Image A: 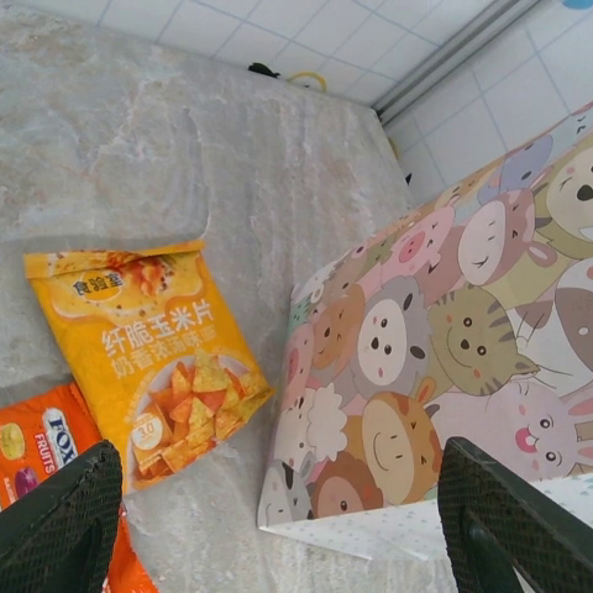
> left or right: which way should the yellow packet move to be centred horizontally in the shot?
right
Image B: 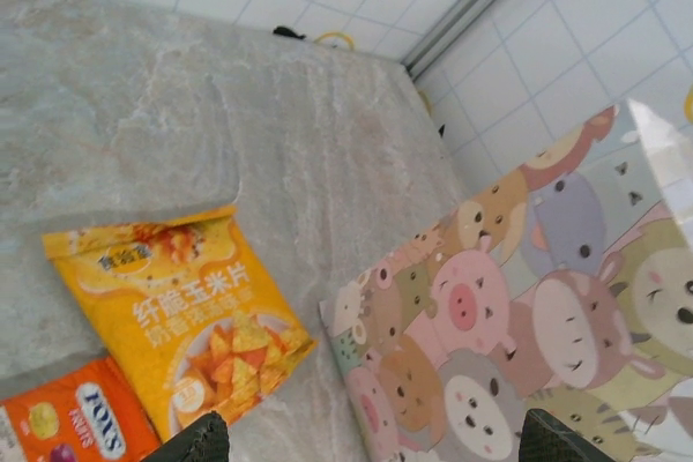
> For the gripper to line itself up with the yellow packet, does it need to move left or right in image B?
left
